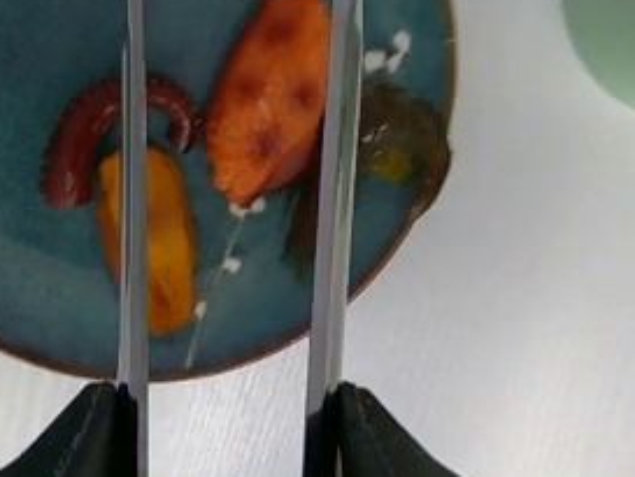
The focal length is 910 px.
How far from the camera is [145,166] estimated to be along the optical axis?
31.2 cm

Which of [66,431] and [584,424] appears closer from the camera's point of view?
[66,431]

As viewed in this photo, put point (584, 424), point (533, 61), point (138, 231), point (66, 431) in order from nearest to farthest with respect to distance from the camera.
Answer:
point (66, 431), point (138, 231), point (533, 61), point (584, 424)

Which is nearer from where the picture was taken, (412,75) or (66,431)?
(66,431)

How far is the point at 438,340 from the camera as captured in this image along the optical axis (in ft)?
1.197

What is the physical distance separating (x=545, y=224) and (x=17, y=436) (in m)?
0.222

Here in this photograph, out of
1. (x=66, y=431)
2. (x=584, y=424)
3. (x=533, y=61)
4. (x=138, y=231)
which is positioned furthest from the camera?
(x=584, y=424)

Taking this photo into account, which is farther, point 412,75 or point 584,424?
point 584,424

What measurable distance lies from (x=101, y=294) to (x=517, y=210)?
0.543 ft

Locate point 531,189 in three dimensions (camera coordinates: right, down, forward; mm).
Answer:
(83, -19, 366)

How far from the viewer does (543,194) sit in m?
0.367

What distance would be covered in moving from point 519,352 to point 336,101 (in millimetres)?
134

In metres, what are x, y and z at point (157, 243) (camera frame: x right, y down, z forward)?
(-0.055, 0.002, 0.309)

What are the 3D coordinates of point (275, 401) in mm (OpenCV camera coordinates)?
(-17, 64, 354)

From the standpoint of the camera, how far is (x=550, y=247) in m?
0.370

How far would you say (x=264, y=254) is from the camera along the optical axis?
1.080 feet

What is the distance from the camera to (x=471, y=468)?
37.5 cm

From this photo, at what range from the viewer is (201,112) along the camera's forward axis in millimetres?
325

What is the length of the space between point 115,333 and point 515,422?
170 mm

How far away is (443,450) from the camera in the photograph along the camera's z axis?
371 millimetres

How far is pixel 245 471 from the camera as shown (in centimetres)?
35.5

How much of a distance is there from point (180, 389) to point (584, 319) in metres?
0.167

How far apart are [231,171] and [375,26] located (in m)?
0.072
